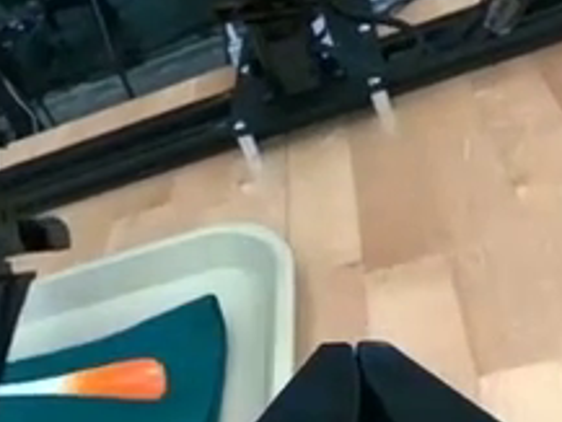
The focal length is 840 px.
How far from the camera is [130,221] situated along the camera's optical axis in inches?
25.06

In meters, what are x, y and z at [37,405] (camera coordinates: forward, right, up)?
(0.464, -0.138, -0.110)

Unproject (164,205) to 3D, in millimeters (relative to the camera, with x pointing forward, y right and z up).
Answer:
(637, -89, 3)

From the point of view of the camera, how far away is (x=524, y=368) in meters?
0.38

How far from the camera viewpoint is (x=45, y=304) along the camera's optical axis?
1.800 feet

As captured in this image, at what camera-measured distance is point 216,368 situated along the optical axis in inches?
16.95

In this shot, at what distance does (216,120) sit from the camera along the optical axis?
2.272ft

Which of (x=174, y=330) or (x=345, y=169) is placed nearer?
(x=174, y=330)

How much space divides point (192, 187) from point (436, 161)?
0.19m

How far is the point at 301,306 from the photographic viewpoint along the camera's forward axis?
1.556 feet

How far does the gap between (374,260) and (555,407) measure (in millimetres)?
156

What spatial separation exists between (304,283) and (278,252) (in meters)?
0.03

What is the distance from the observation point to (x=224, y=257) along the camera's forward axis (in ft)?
1.71

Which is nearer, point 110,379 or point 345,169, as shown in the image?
point 110,379

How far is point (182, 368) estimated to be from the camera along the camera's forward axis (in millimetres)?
442

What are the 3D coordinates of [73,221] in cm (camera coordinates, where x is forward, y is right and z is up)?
(67.2, -16.8, -0.9)

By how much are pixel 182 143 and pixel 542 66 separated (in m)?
0.28

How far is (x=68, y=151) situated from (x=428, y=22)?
0.33 metres

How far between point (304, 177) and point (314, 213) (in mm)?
52

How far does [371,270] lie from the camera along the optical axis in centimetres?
47.9
